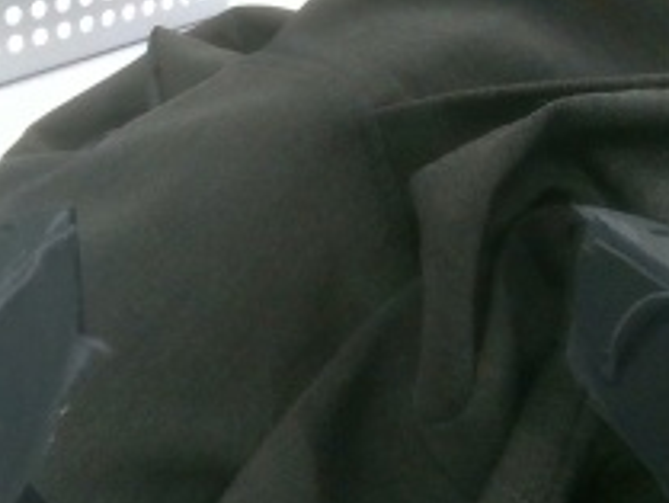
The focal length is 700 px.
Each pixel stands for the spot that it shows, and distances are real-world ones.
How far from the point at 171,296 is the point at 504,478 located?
0.077 meters

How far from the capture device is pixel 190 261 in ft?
0.498

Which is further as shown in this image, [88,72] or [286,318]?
[88,72]

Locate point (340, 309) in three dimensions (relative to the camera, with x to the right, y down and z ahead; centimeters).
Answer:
(0.1, 1.3, 16.8)

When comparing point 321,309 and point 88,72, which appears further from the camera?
point 88,72

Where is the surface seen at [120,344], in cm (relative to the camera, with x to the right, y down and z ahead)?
(-4.6, 2.0, 14.7)

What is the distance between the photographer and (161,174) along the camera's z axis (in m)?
0.156

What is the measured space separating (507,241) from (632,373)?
0.199 ft

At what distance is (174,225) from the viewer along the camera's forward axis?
0.498 ft

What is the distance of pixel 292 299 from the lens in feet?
0.530

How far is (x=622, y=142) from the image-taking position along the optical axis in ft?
0.456

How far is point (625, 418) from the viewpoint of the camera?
9.1cm

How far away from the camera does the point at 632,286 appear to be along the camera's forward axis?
88 millimetres

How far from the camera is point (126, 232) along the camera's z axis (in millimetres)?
151

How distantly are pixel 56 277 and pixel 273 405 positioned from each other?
0.287ft

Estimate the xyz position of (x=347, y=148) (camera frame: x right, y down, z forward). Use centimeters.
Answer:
(0.3, -2.4, 16.2)

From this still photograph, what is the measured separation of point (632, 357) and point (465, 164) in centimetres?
6.1

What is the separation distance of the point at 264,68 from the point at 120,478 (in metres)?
0.104

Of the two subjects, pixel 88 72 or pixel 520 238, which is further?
pixel 88 72

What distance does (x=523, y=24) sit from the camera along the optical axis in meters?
0.175
